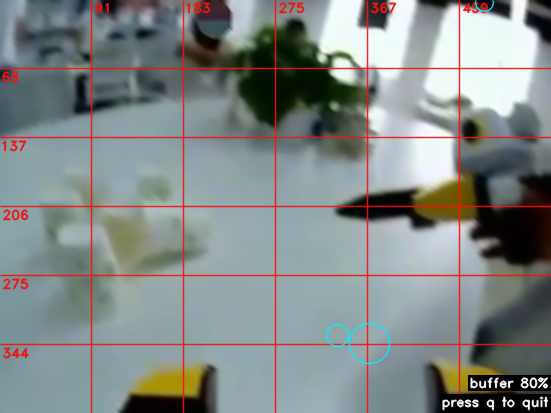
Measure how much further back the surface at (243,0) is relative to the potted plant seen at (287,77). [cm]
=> The gap is 468.0cm.
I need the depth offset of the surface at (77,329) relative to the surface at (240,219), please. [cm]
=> Estimated -22.9cm.
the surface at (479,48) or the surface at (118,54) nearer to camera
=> Closer: the surface at (118,54)
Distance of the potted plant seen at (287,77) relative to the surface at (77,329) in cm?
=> Straight line: 65.8cm.
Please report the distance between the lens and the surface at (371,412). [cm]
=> Maybe 23.2cm.
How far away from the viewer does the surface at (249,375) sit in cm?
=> Depth: 25.9cm.
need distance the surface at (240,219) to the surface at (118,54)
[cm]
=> The distance is about 272.7cm.
